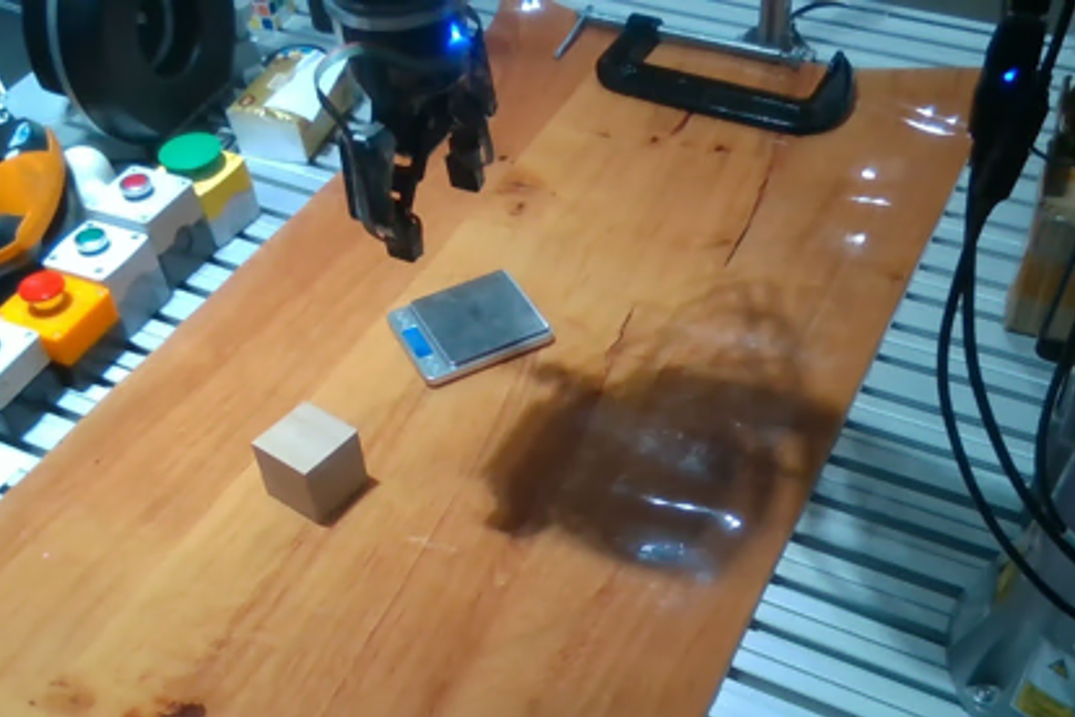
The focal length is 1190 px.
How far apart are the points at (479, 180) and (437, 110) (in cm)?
8.9
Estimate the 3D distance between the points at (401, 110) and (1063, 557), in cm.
48.4
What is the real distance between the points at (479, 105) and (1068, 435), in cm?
45.4
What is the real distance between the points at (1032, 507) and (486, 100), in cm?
45.4
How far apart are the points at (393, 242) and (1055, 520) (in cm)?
45.6
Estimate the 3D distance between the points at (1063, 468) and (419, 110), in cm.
45.5
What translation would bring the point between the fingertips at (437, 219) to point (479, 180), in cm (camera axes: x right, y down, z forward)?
2.8, -3.1, 1.5
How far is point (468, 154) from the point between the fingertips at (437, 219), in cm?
5.2
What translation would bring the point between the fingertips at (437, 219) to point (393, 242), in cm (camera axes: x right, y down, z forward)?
-2.3, 2.5, -4.7
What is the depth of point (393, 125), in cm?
74.7
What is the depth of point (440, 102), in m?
0.78
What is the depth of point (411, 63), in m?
0.72
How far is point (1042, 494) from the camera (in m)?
0.72
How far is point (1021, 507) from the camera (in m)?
0.74
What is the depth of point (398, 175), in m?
0.78
